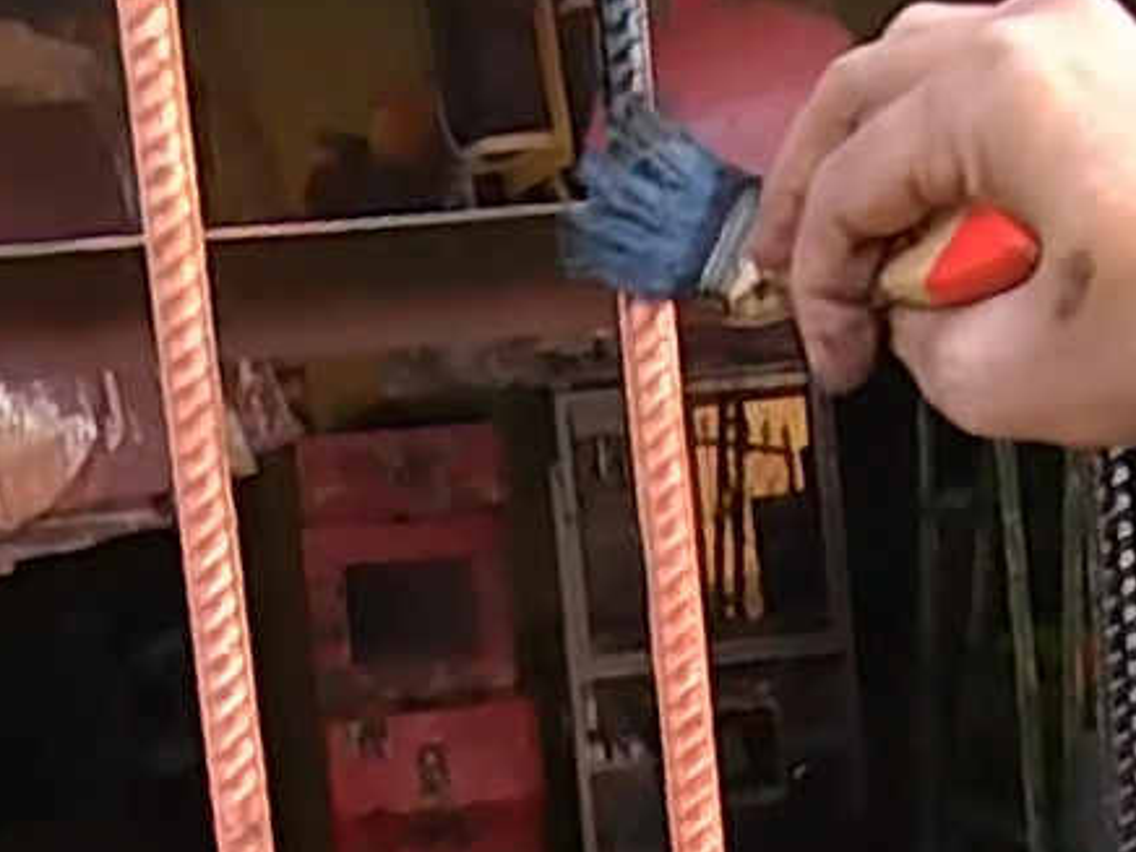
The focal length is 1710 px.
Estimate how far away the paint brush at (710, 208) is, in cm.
37.6
